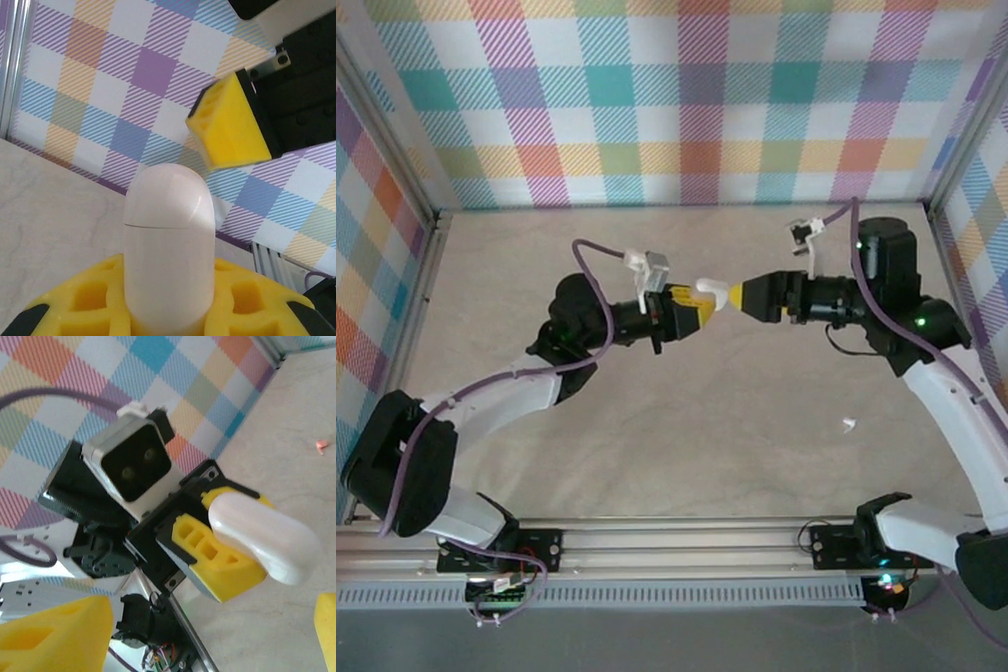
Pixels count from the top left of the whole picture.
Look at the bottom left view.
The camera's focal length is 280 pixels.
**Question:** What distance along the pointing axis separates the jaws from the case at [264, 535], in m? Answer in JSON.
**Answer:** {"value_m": 0.040}

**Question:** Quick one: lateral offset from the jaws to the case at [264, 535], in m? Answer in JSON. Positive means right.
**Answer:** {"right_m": 0.024}

